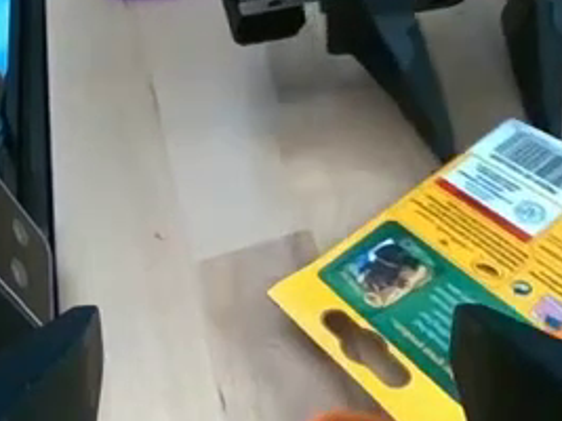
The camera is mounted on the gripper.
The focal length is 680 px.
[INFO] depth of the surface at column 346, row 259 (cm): 23
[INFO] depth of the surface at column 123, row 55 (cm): 34
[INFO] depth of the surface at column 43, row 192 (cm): 28
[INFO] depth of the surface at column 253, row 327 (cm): 22
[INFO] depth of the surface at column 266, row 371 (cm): 21
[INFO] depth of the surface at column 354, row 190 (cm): 26
